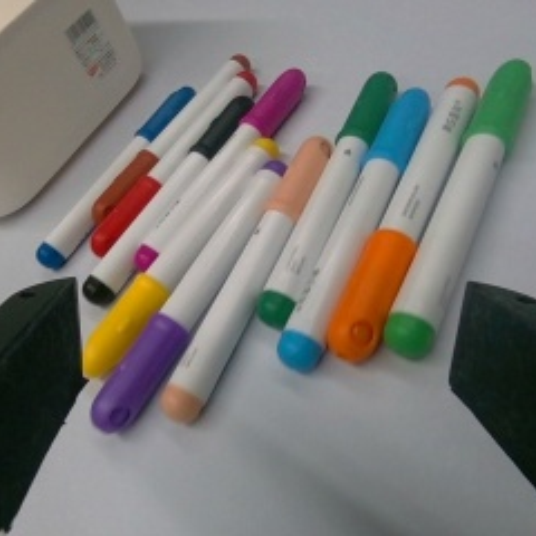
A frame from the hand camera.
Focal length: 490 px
Q1. To pick up the green marker at (x=425, y=295), how wide is it across?
(1) 1.5 centimeters (2) 2.6 centimeters
A1. (1)

Q2. Would the orange marker at (x=356, y=329) make it through a 3 centimeters-wide passage?
(1) No (2) Yes
A2. (2)

Q3. Which one is deeper in the image, the orange marker at (x=356, y=329) or the blue marker at (x=63, y=242)?
(1) the orange marker (2) the blue marker
A3. (2)

